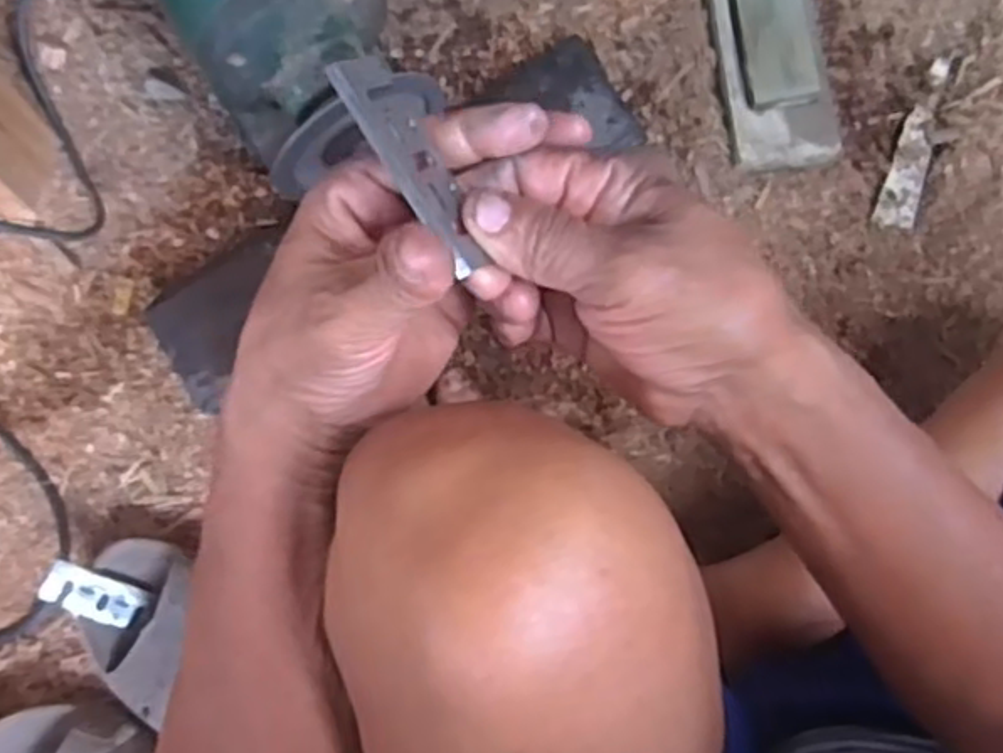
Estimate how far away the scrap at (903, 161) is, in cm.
76.0
